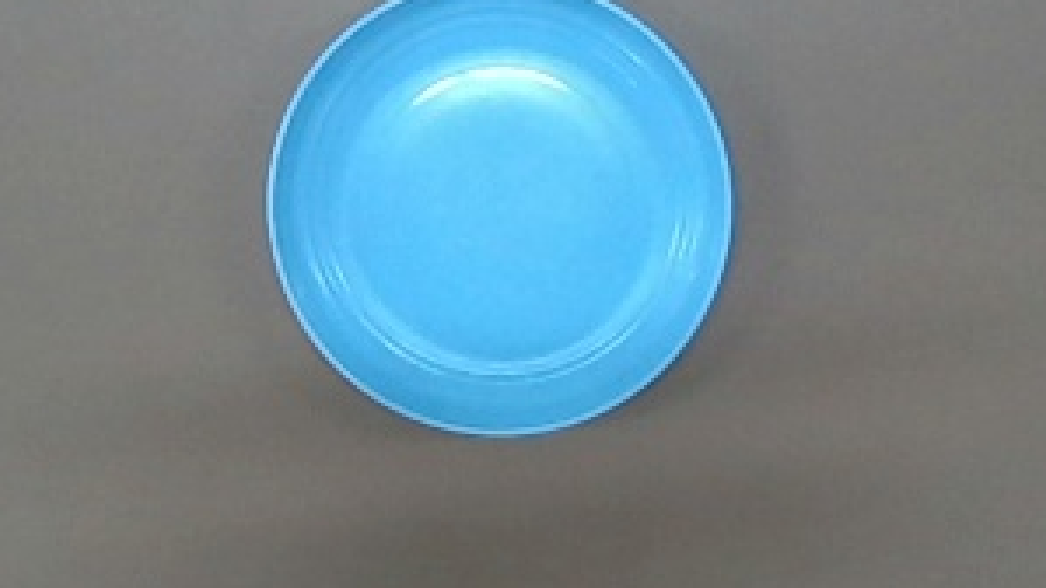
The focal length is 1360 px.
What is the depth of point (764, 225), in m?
0.599
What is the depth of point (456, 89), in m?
0.585
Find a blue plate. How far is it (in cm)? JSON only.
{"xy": [505, 204], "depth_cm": 59.1}
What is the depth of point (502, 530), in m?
0.618
